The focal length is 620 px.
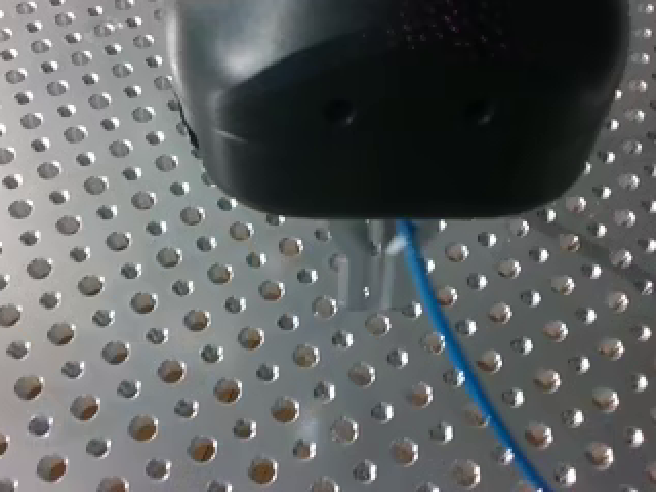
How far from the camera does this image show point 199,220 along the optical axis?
0.241 metres

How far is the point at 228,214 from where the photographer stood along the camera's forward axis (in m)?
0.241

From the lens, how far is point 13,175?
24.5cm

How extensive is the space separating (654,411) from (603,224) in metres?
0.076

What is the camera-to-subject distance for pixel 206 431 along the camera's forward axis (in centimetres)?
19.7

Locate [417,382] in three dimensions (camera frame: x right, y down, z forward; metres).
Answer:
(0.030, 0.046, 0.210)

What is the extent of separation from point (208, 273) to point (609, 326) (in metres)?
0.147

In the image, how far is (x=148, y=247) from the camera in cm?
23.1

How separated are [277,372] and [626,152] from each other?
178 millimetres

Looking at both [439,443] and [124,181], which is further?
[124,181]

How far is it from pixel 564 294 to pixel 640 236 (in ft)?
0.146

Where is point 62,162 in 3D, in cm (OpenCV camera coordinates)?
(-10.5, -3.3, 25.0)

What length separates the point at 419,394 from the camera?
208 mm

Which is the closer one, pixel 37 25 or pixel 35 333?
pixel 35 333

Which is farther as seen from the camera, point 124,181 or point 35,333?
point 124,181

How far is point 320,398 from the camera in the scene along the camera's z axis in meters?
0.206

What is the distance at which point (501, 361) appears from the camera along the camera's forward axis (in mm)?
215

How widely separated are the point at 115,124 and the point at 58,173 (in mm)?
32

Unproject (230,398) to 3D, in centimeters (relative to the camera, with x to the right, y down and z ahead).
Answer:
(-3.3, 5.1, 20.7)

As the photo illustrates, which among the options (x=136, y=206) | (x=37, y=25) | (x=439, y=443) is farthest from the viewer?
(x=37, y=25)

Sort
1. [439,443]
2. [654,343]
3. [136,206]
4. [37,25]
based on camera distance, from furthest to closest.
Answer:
1. [37,25]
2. [136,206]
3. [654,343]
4. [439,443]

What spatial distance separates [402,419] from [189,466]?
69mm

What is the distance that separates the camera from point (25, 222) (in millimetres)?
234
